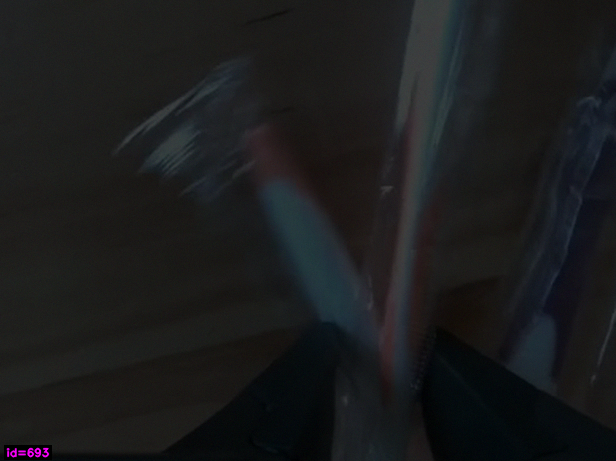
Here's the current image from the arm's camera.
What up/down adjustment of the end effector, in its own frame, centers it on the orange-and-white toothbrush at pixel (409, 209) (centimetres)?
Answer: up by 3.1 cm
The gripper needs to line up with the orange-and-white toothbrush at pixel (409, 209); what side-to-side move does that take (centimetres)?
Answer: right by 0.6 cm
